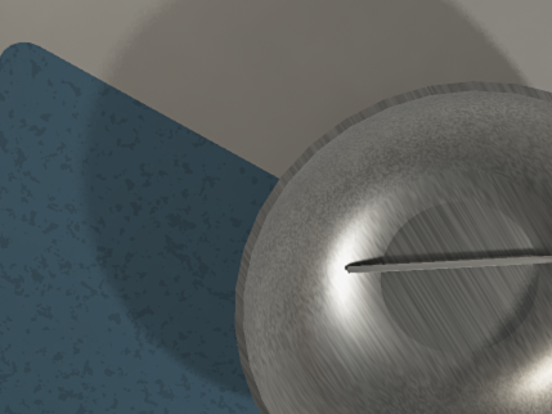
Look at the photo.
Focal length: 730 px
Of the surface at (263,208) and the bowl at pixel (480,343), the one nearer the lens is the surface at (263,208).
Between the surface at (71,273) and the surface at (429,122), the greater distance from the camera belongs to the surface at (71,273).
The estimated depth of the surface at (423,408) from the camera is 30 centimeters.
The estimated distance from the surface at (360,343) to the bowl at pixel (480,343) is 5 centimeters.
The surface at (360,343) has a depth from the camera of 30 centimeters.
